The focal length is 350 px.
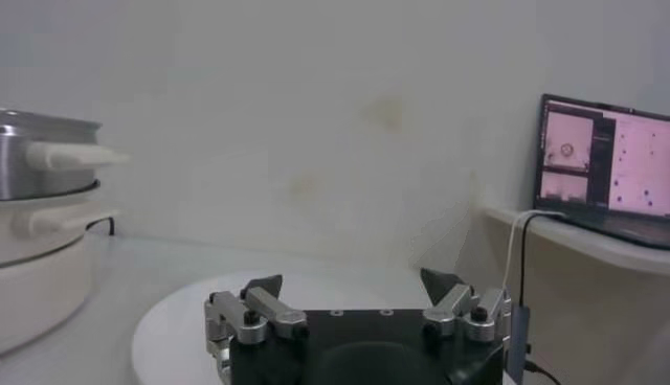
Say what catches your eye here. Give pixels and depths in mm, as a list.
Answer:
- white plate (179, 315): 396 mm

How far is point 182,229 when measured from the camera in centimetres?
69.8

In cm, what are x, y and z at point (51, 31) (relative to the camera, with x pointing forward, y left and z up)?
(63.9, 53.5, 31.2)

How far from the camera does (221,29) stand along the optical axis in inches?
26.22

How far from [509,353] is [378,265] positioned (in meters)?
0.295

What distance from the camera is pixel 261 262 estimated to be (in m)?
0.655

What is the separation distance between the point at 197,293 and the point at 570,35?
892mm

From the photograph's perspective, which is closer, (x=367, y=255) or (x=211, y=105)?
(x=211, y=105)

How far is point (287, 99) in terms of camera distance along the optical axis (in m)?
0.691

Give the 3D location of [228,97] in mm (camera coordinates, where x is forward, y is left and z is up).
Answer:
(680, 215, 200)

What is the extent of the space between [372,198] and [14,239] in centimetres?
56.6

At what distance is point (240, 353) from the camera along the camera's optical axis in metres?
0.138

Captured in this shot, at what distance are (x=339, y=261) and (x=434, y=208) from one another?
0.238 meters

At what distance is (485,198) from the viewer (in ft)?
2.520

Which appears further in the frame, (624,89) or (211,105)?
(624,89)

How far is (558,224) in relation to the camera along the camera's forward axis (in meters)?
0.594

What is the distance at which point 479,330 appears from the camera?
14.7 centimetres

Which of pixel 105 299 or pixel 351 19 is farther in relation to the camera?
pixel 351 19
